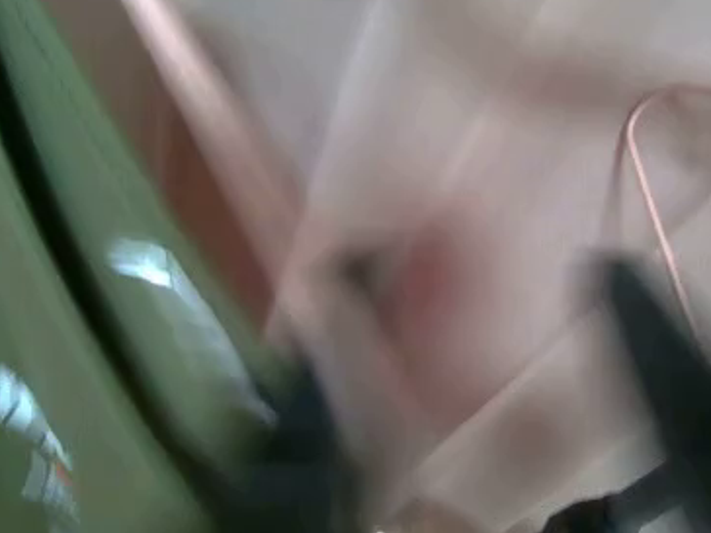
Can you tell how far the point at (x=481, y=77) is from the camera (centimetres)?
36.4 cm.

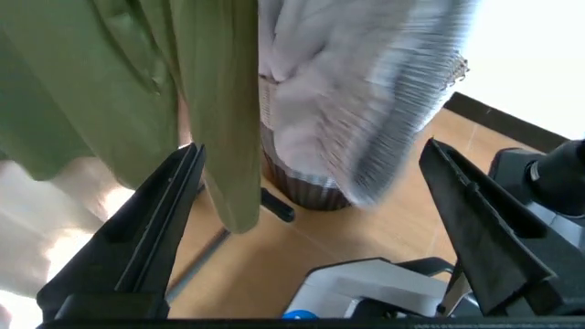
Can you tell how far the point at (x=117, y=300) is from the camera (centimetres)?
8.5 cm.

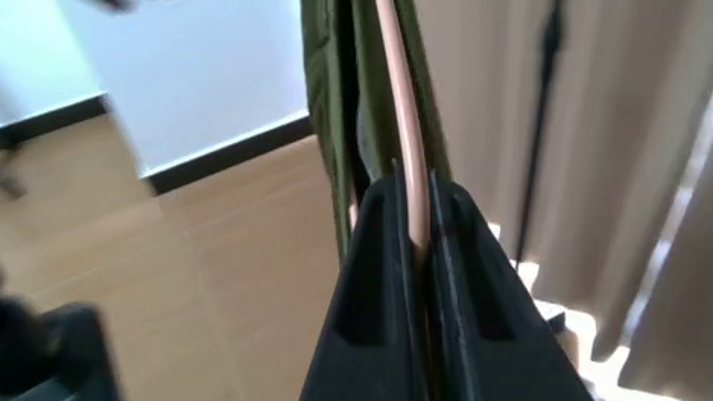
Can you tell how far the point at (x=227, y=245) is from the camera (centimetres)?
157.3 cm.

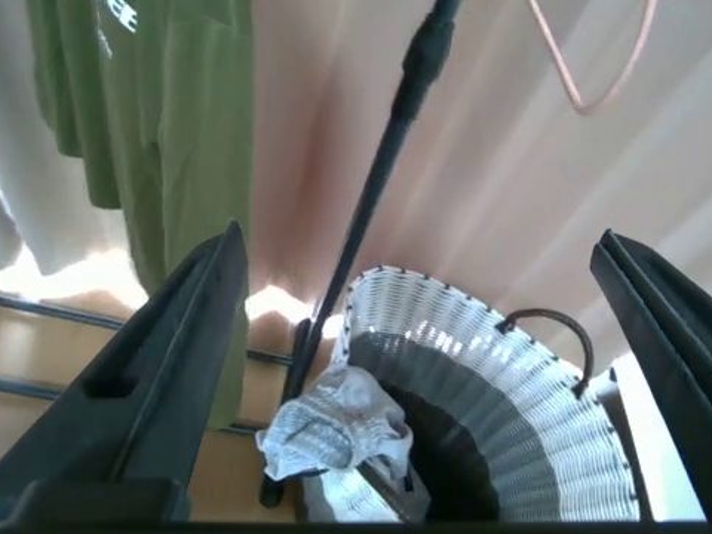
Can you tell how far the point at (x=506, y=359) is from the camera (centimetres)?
76.0 cm.

